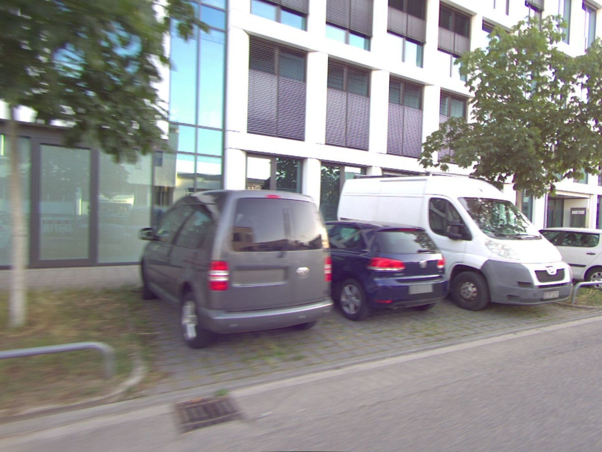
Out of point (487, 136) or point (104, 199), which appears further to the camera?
point (104, 199)

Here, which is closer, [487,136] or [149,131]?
[149,131]

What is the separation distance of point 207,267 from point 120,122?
10.0ft

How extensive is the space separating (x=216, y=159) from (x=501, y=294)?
8318mm

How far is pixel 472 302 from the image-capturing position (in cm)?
651

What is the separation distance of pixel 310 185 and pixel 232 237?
27.5 feet

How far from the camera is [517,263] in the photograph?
6.04 meters

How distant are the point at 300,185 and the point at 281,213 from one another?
8.29 meters

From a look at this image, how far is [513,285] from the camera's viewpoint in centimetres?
602

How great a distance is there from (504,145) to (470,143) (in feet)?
5.29

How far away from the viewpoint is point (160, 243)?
5757mm

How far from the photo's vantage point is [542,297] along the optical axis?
611 cm

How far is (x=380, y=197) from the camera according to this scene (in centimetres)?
874

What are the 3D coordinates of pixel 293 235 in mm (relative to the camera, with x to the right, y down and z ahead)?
(-87, 105, 4230)

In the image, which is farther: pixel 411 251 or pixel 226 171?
pixel 226 171

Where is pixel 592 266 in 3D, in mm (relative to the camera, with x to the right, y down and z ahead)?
(7303, 981, 9135)

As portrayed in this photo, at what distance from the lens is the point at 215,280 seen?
3.84 m

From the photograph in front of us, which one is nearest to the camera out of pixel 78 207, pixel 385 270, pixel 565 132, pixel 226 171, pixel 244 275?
pixel 244 275

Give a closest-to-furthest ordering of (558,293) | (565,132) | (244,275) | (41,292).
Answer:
(244,275)
(41,292)
(558,293)
(565,132)

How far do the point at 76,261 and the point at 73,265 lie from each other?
1.29 ft

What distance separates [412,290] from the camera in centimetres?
545

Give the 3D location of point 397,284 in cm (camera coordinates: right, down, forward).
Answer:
(139, 82, 532)

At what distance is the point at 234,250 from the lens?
3963 mm
